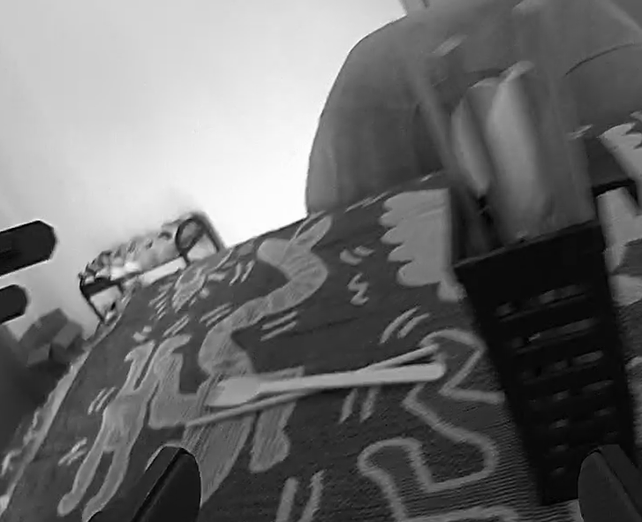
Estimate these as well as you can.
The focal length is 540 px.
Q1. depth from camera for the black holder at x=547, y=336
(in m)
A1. The black holder at x=547, y=336 sits about 0.15 m away.

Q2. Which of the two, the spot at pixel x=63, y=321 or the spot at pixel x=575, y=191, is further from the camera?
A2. The spot at pixel x=63, y=321 is deeper.

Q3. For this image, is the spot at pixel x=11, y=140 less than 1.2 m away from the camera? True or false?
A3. false

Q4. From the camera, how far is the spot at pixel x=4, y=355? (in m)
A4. Close to 2.53 m.

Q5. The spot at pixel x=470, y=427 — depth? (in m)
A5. About 0.25 m from the camera.

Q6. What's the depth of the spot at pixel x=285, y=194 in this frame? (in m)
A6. About 2.00 m from the camera.

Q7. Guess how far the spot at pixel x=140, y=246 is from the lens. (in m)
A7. The spot at pixel x=140, y=246 sits about 2.01 m away.

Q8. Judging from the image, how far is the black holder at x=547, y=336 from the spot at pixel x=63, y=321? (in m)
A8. About 2.85 m apart.

